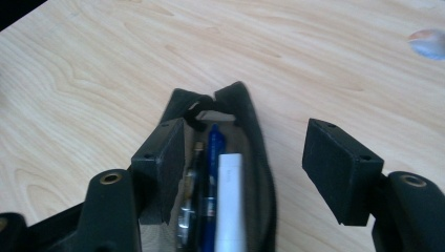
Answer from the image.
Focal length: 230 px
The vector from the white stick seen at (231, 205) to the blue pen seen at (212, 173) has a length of 3.5 centimetres.
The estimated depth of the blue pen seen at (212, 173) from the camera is 20.3 centimetres.
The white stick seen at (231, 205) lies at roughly 18.0 centimetres from the camera.
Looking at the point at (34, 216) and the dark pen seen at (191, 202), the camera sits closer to the dark pen seen at (191, 202).
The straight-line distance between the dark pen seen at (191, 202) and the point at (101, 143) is 13.1 centimetres.
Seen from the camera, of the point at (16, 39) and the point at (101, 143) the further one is the point at (16, 39).
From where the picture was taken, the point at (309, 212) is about 19.4 centimetres away.
